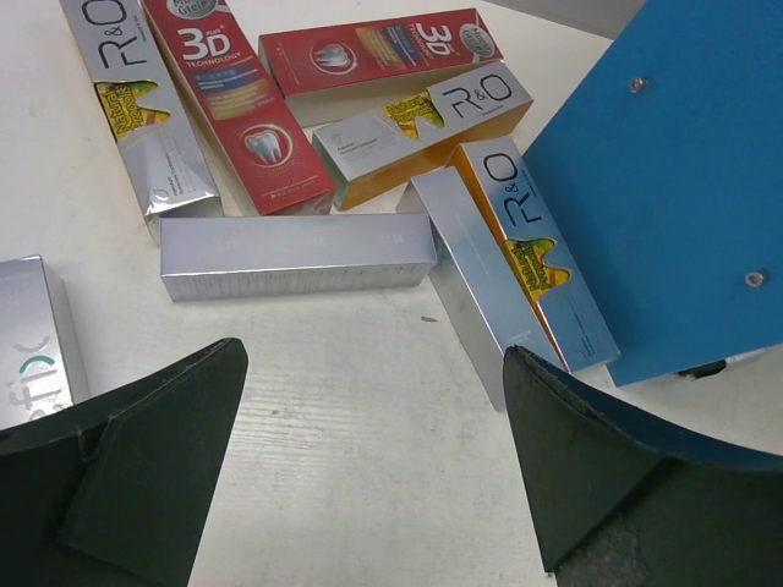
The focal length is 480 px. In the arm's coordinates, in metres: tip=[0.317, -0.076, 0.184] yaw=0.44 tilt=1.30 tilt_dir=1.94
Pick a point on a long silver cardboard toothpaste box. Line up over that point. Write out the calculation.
Long silver cardboard toothpaste box: pixel (253, 256)
Spot straight below the gripper: (315, 429)
Gap right in the picture: about -0.048 m
Gap up in the picture: about 0.091 m
Picture right, in the arm's axes = (cos(yaw), sin(yaw)) = (cos(0.44), sin(0.44)) = (0.905, 0.426)
Picture up, in the arm's axes = (-sin(yaw), cos(yaw)) = (-0.426, 0.905)
Move = gap right * picture right + gap up * picture up = -0.048 * (0.905, 0.426) + 0.091 * (-0.426, 0.905) = (-0.082, 0.062) m
Goal = tip + move = (0.317, -0.076) + (-0.082, 0.062) = (0.235, -0.014) m
Distance to move = sqrt((-0.082)^2 + 0.062^2) = 0.103 m
Lined up already (within 0.02 m)? 0.103 >= 0.02, so no
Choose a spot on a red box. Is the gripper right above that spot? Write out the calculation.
Red box: pixel (204, 48)
Spot straight below the gripper: (315, 429)
Gap right in the picture: about -0.102 m
Gap up in the picture: about 0.251 m
Picture right, in the arm's axes = (cos(yaw), sin(yaw)) = (cos(0.44), sin(0.44)) = (0.905, 0.426)
Picture up, in the arm's axes = (-sin(yaw), cos(yaw)) = (-0.426, 0.905)
Move = gap right * picture right + gap up * picture up = -0.102 * (0.905, 0.426) + 0.251 * (-0.426, 0.905) = (-0.199, 0.184) m
Goal = tip + move = (0.317, -0.076) + (-0.199, 0.184) = (0.118, 0.108) m
Distance to move = sqrt((-0.199)^2 + 0.184^2) = 0.271 m
Lined up (within 0.02 m)? 0.271 >= 0.02, so no
